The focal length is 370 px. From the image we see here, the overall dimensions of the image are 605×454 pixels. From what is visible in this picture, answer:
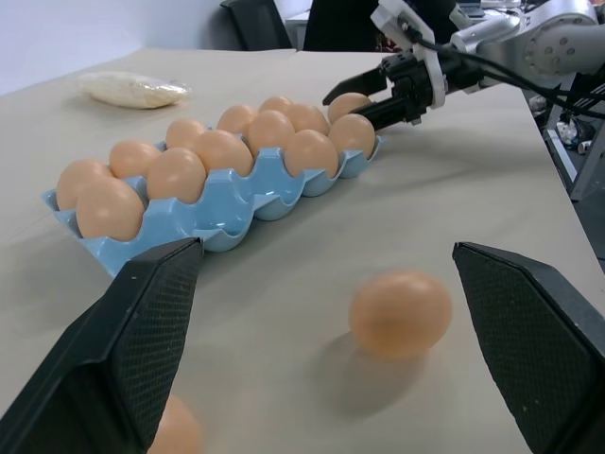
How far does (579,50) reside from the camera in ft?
0.98

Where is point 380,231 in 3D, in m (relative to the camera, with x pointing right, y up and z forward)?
(0.055, -0.002, 0.258)

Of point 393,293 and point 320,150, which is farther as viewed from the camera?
point 320,150

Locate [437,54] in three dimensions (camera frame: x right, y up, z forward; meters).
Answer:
(0.120, 0.153, 0.322)

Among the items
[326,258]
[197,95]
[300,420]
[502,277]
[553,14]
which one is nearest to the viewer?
[502,277]

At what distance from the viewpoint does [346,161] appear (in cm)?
28.7

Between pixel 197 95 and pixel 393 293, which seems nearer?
pixel 393 293

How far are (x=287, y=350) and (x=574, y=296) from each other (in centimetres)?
13.4

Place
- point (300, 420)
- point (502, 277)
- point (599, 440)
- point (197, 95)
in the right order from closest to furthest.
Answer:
point (599, 440)
point (502, 277)
point (300, 420)
point (197, 95)

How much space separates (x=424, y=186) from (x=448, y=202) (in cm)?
2.9

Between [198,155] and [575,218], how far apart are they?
0.891 ft

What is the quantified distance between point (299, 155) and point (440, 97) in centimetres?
14.9

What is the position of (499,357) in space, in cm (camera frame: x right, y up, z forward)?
(4.3, -2.8, 8.0)

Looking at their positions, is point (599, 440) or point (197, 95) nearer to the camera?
point (599, 440)

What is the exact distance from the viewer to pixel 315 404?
0.514ft

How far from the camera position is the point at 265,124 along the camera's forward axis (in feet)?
0.97

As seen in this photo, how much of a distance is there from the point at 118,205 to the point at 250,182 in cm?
8.9

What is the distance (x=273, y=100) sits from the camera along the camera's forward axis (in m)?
0.34

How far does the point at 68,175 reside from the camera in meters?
0.24

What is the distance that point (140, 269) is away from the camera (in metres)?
0.07

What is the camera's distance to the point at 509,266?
78 mm

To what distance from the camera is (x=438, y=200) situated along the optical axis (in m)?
0.29

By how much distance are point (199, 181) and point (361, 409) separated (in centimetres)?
16.9
